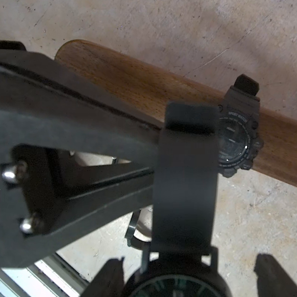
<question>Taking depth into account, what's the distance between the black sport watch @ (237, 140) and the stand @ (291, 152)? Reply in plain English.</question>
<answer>The stand @ (291, 152) lies at a distance from the black sport watch @ (237, 140) of about 5.1 centimetres.</answer>
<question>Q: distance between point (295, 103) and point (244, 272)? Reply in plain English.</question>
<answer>Measured point to point, point (295, 103) and point (244, 272) are 19.0 centimetres apart.</answer>
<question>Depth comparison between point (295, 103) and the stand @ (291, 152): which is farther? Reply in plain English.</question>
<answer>Between point (295, 103) and the stand @ (291, 152), the greater distance from the camera belongs to point (295, 103).</answer>
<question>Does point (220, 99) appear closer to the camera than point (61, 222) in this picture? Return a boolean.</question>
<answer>false</answer>
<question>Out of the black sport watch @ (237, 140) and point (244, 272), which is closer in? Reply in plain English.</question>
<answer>Between the black sport watch @ (237, 140) and point (244, 272), the one that comes first in depth is the black sport watch @ (237, 140).</answer>
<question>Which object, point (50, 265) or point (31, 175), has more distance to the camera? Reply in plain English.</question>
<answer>From the camera's viewpoint, the farther of point (50, 265) and point (31, 175) is point (50, 265).</answer>
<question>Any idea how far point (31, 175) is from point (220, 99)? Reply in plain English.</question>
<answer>Measured point to point, point (31, 175) and point (220, 99) are 15.0 centimetres apart.</answer>
